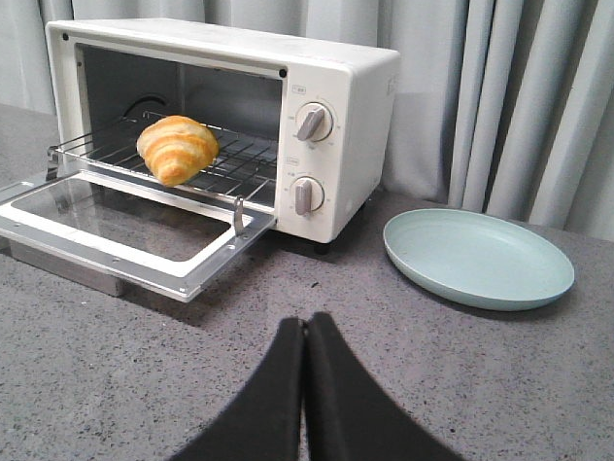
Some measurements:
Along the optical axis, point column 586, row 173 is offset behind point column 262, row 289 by 0.182 m.
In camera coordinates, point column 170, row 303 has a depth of 0.429 m.
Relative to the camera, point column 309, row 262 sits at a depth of 0.515 m.
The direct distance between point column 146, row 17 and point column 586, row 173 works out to 0.699 m.
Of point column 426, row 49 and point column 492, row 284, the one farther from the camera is point column 426, row 49.
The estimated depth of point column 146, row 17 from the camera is 0.766 m.
